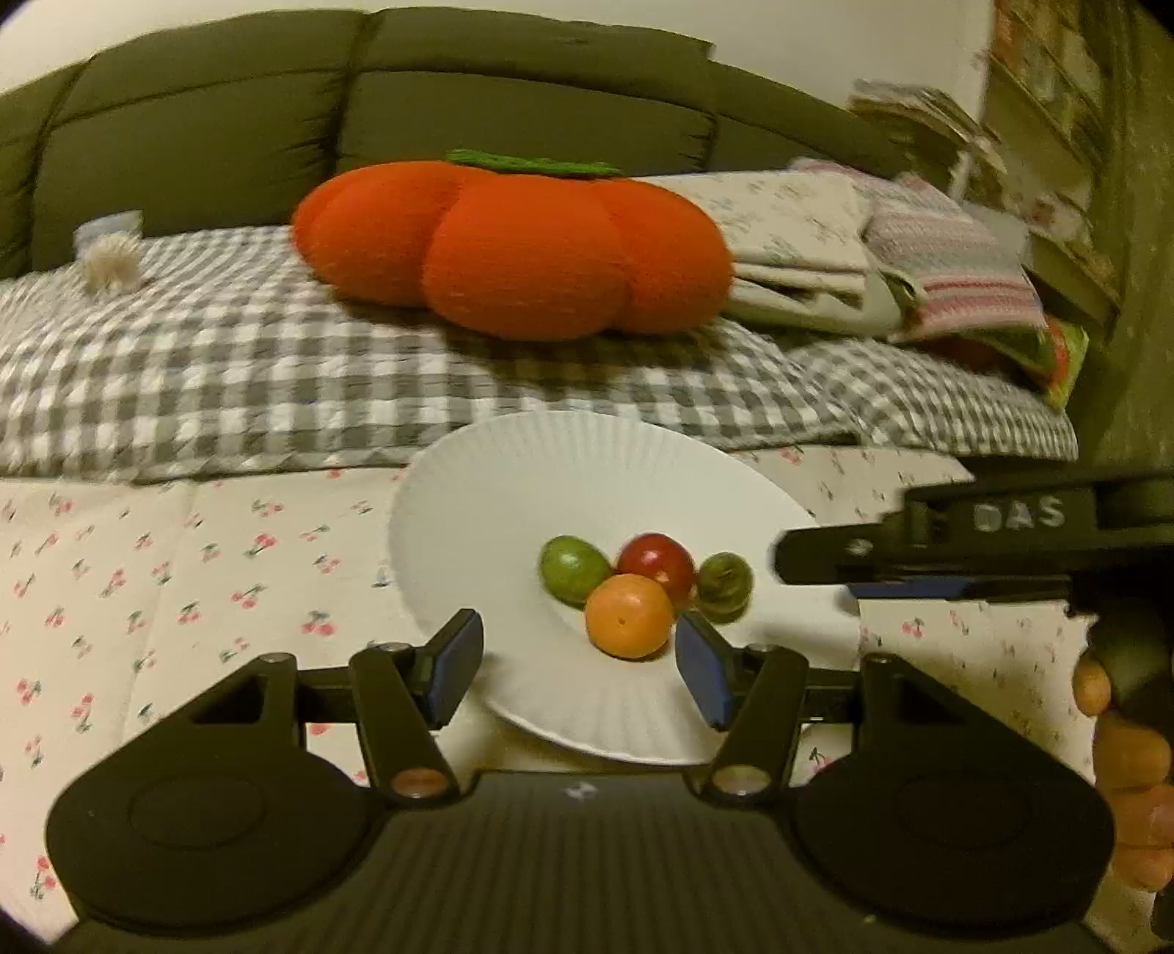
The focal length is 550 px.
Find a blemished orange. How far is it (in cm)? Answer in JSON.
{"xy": [629, 614], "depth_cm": 20.4}
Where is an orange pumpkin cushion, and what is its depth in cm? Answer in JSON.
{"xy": [511, 256], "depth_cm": 28.8}
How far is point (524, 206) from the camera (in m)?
0.30
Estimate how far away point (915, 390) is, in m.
0.47
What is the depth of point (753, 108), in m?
0.76
